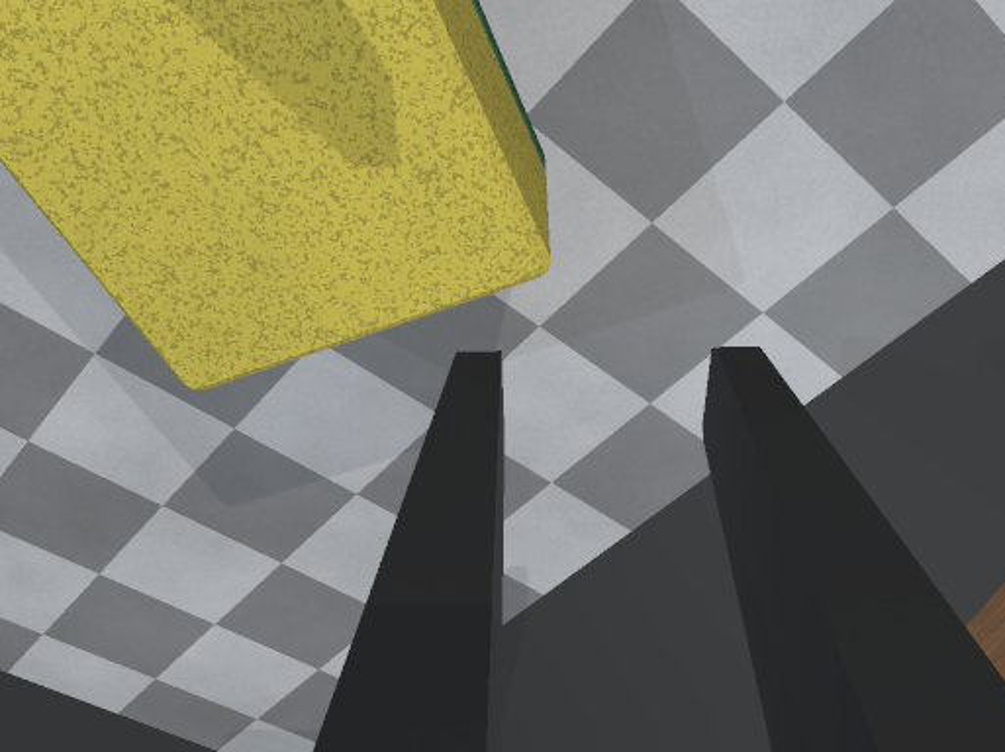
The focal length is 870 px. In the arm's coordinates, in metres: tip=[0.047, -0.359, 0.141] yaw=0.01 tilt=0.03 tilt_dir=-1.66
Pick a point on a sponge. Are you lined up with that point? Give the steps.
Sponge: at (230, 71)
Going straight down, the gripper lands at: (576, 154)
Offset right in the image ≈ -0.049 m
Offset up in the image ≈ 0.031 m
Image right, in the arm's axes = (cos(yaw), sin(yaw)) = (cos(0.01), sin(0.01)) = (1.000, 0.010)
Image up, in the arm's axes = (-sin(yaw), cos(yaw)) = (-0.010, 1.000)
Move = offset right × image right + offset up × image up = -0.049 × (1.000, 0.010) + 0.031 × (-0.010, 1.000) = (-0.049, 0.031) m
Target = tip + move = (0.047, -0.359) + (-0.049, 0.031) = (-0.002, -0.328) m
Distance to move = √((-0.049)² + 0.031²) = 0.058 m
Lined up (within 0.02 m)? 0.058 ≥ 0.02, so no
